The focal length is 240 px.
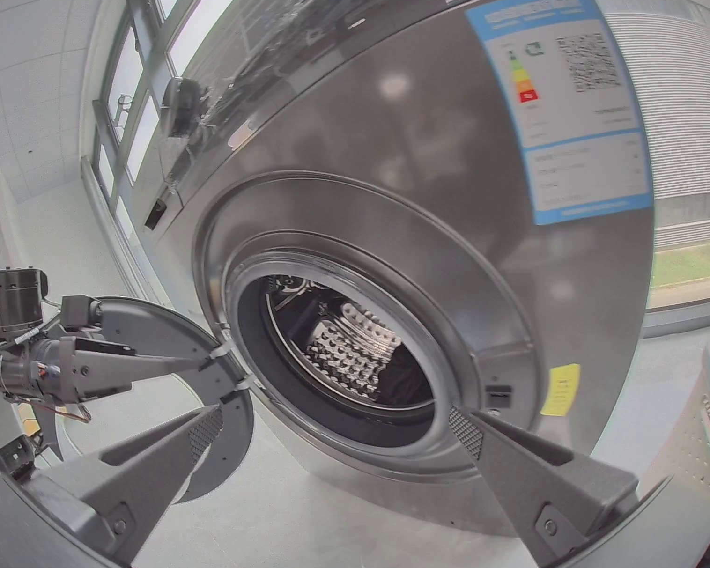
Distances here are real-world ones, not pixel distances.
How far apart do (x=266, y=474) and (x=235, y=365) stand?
0.528 m

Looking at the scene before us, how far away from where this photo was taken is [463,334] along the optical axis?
167mm

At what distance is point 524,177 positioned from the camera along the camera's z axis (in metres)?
0.100

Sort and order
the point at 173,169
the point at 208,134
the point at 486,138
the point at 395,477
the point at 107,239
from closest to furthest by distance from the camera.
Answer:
the point at 486,138 → the point at 208,134 → the point at 173,169 → the point at 395,477 → the point at 107,239

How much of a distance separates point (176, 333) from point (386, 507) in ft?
1.942

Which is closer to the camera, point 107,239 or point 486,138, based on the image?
point 486,138

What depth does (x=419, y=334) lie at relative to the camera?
181mm

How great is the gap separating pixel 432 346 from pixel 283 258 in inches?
5.69

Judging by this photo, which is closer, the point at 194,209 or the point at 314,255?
the point at 314,255

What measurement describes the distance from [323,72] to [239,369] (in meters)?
0.429

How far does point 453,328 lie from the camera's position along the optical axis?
0.558ft

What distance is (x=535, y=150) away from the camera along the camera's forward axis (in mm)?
91

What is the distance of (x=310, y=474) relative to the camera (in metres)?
0.592

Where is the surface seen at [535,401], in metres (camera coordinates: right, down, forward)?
(0.139, 0.087, 0.152)

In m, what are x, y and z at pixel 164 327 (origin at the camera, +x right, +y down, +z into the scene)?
(-0.289, 0.067, 0.302)

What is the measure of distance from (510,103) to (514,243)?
0.224 feet

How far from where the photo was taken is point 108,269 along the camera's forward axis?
215.4 centimetres

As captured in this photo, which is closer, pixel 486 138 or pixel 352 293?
pixel 486 138

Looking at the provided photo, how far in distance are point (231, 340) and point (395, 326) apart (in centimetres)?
30.3

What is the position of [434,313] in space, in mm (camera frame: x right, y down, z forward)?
(58, 21, 172)

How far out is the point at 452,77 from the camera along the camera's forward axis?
0.297 feet

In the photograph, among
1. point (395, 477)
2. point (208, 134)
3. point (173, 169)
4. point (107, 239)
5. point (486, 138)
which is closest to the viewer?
point (486, 138)

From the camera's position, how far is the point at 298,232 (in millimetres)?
195
